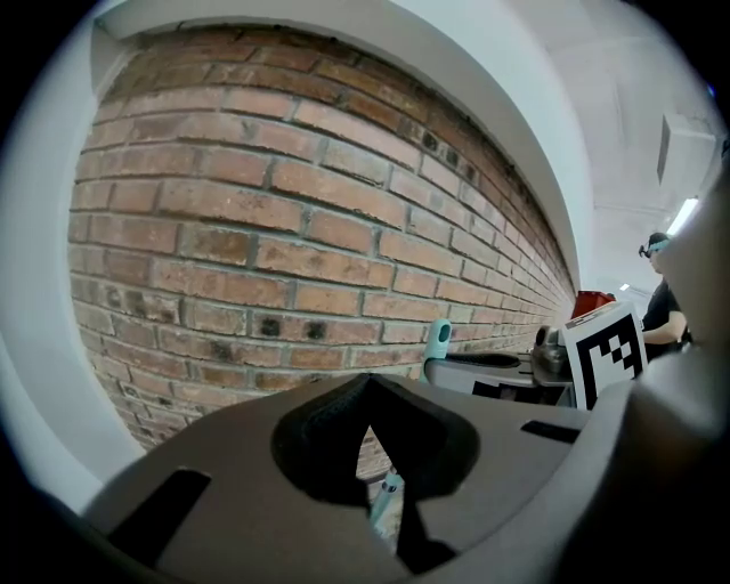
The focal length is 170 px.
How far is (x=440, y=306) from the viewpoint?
392mm

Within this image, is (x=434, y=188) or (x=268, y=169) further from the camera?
(x=434, y=188)

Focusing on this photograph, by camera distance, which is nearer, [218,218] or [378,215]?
[218,218]

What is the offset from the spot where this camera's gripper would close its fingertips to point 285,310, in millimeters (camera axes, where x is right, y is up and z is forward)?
(-137, 21, 152)

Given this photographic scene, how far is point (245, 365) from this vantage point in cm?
25.6

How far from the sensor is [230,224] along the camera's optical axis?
0.651 feet

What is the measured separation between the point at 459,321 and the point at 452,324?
0.093ft

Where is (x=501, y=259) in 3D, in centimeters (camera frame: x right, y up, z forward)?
(42.5, 9.8, 45.6)

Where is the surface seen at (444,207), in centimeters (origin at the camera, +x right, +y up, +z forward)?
(16.5, 17.7, 32.4)

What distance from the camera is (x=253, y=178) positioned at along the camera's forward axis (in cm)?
19.3

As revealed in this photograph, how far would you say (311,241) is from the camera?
250 millimetres

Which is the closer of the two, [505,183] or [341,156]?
[341,156]

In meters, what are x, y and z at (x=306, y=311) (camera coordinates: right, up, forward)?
(-0.098, -0.035, 0.275)

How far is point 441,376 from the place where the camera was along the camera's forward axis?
0.14 m

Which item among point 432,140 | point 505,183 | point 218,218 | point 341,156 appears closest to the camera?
point 218,218

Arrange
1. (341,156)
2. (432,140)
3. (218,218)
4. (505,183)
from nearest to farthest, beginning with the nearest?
(218,218) < (341,156) < (432,140) < (505,183)

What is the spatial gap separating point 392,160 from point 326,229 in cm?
17.4

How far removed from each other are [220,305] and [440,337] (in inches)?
12.04

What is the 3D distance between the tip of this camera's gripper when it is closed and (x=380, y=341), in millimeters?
248

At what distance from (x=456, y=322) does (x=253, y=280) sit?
0.47 metres

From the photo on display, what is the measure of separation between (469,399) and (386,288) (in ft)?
0.86

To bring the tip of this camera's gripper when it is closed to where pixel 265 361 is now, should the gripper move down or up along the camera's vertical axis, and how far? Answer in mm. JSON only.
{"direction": "down", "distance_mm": 71}

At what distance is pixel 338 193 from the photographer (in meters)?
0.24

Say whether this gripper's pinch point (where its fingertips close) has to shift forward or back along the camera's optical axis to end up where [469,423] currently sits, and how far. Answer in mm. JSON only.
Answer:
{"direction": "back", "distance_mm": 62}

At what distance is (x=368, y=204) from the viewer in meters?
0.27

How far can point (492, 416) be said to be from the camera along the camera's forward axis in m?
0.05

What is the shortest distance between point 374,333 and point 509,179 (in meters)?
0.61
